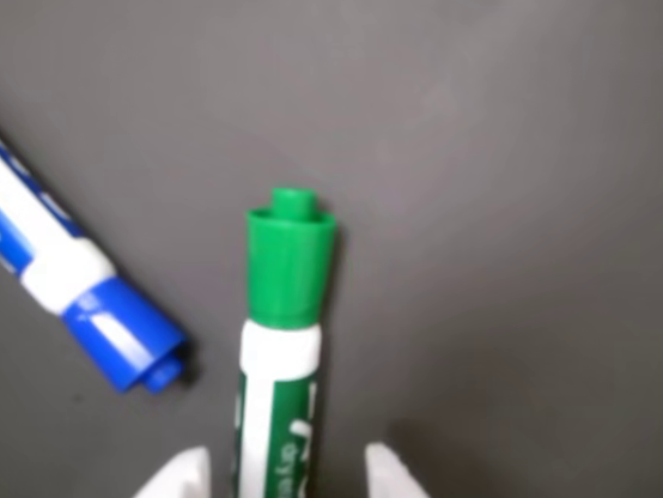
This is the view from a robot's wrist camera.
[INFO] distance from the surface at (96, 90) to the surface at (237, 244) (m): 0.054
[INFO] green marker visible: yes
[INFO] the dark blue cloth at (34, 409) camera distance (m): dark blue cloth not visible
